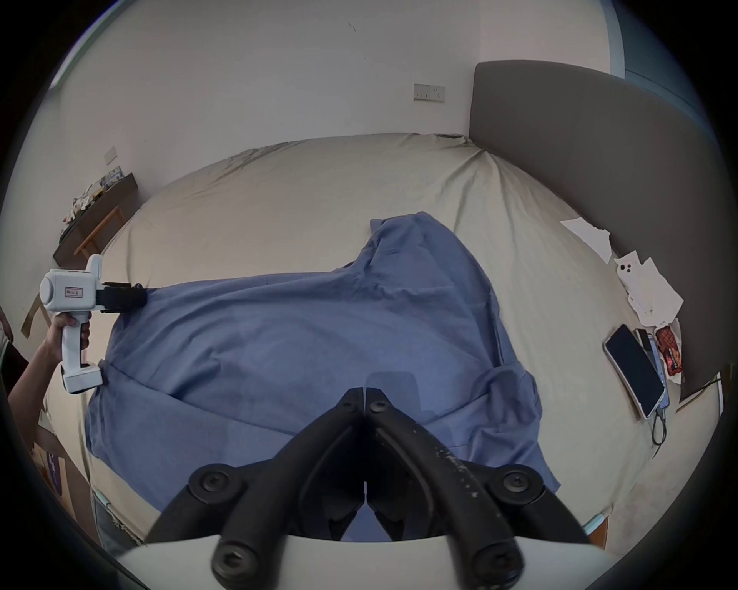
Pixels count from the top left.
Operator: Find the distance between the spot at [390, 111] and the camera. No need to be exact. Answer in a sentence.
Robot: The distance between the lens and the spot at [390, 111] is 891 mm.
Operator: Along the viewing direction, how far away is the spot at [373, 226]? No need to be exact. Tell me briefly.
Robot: The spot at [373, 226] is at a depth of 344 mm.
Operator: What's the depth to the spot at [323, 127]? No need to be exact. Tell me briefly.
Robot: The depth of the spot at [323, 127] is 930 mm.
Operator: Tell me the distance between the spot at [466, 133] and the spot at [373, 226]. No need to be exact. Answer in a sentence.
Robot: The real-world distance between the spot at [466, 133] and the spot at [373, 226] is approximately 1203 mm.
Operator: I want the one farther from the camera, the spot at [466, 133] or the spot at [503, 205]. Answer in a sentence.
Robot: For the spot at [466, 133] versus the spot at [503, 205], the deeper object is the spot at [466, 133].
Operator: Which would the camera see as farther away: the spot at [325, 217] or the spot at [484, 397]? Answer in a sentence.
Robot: Of the spot at [325, 217] and the spot at [484, 397], the more distant from the viewpoint is the spot at [325, 217].
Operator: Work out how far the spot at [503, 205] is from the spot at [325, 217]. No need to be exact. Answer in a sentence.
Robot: The straight-line distance between the spot at [503, 205] and the spot at [325, 217] is 403 mm.
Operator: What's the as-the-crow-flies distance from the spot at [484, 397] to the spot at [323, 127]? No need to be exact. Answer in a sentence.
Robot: The Euclidean distance from the spot at [484, 397] to the spot at [323, 127] measures 1302 mm.
